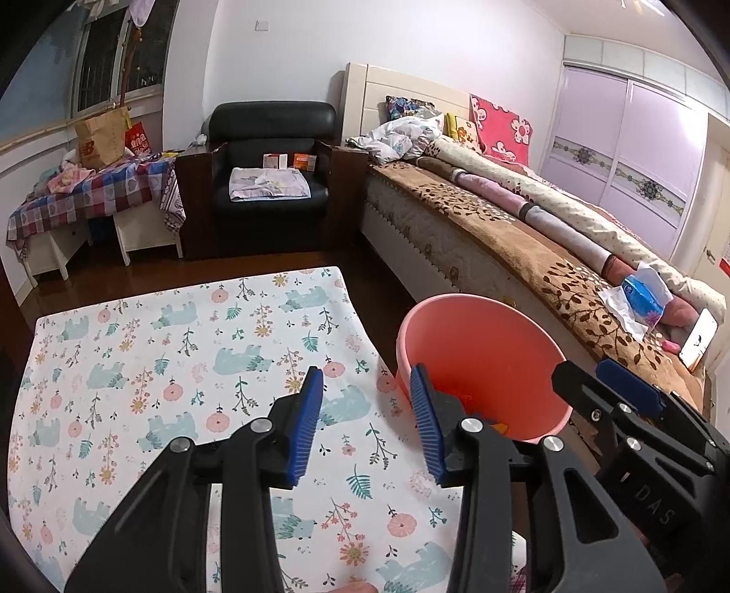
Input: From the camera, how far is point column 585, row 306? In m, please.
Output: 0.449
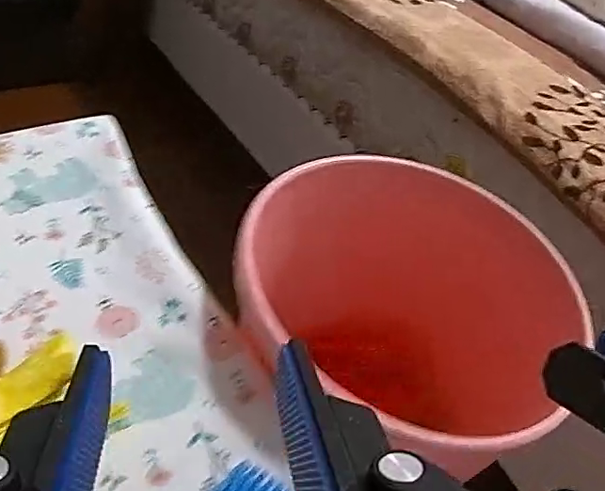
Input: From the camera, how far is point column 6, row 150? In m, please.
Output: 0.347
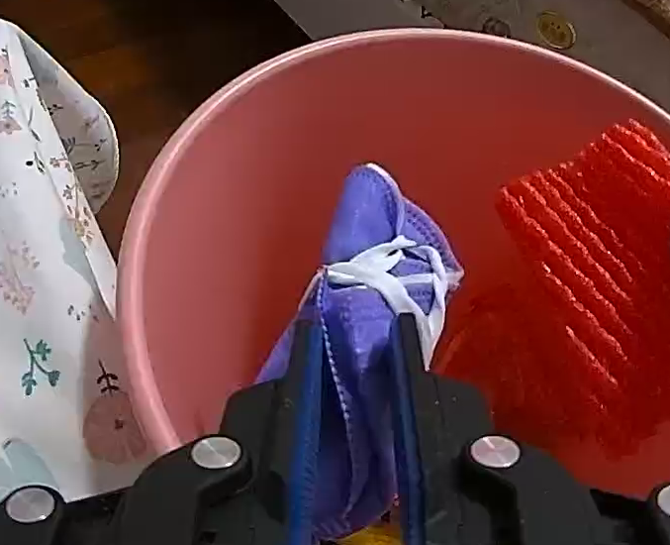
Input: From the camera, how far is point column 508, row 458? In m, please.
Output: 0.077
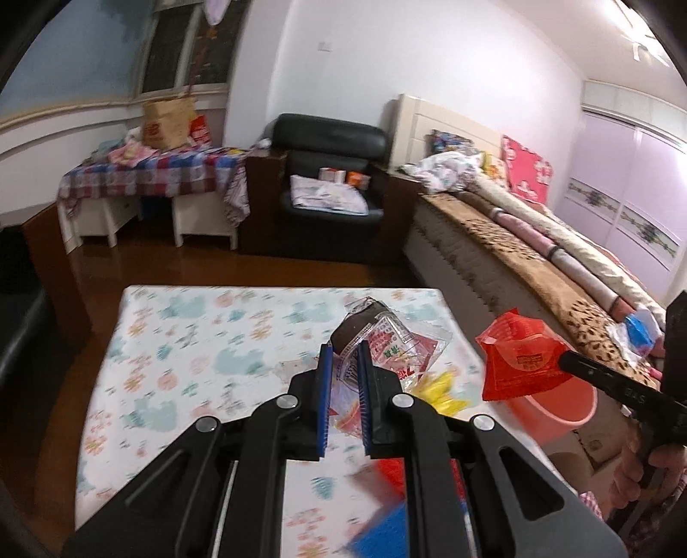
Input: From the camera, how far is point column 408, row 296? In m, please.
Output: 0.436
